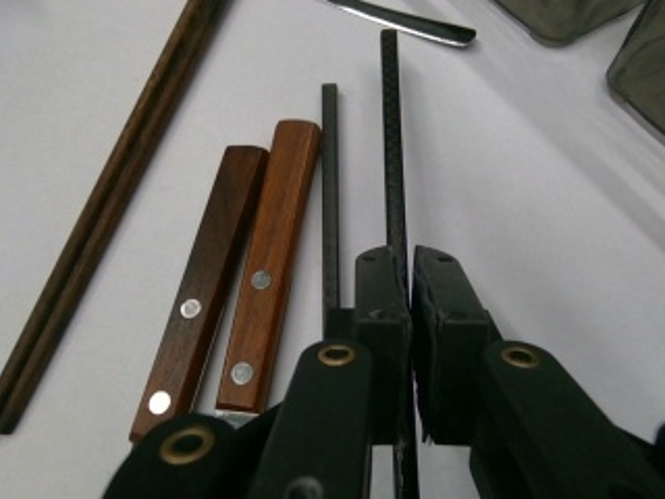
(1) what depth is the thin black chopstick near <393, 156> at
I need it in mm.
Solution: Approximately 141 mm.
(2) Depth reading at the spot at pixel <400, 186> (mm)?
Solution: Approximately 133 mm.
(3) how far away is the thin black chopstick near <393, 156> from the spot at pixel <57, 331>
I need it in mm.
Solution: Approximately 117 mm.
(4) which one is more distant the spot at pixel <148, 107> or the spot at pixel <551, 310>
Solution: The spot at pixel <148, 107>.
